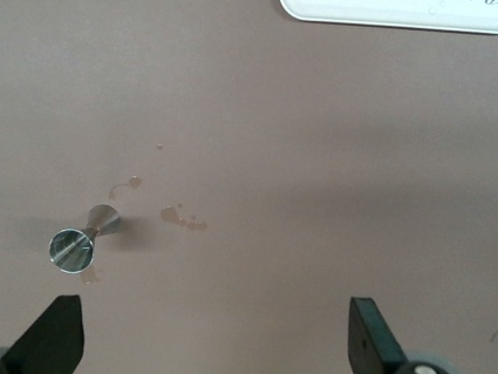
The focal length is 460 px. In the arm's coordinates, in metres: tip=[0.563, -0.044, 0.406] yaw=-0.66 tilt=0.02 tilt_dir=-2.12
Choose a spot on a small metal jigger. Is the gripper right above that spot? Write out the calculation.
Small metal jigger: pixel (72, 246)
Spot straight below the gripper: (235, 166)
Gap right in the image ≈ -0.172 m
Gap up in the image ≈ -0.067 m
Image right, in the arm's axes = (cos(yaw), sin(yaw)) = (cos(-0.66), sin(-0.66)) = (0.790, -0.613)
Image up, in the arm's axes = (-sin(yaw), cos(yaw)) = (0.613, 0.790)
Move = gap right · image right + gap up · image up = -0.172 · (0.790, -0.613) + (-0.067) · (0.613, 0.790) = (-0.177, 0.053) m
New position = tip + move = (0.563, -0.044) + (-0.177, 0.053) = (0.386, 0.009) m
Length of the move = √((-0.177)² + 0.053²) = 0.185 m
Lined up (within 0.02 m)? 0.185 ≥ 0.02, so no
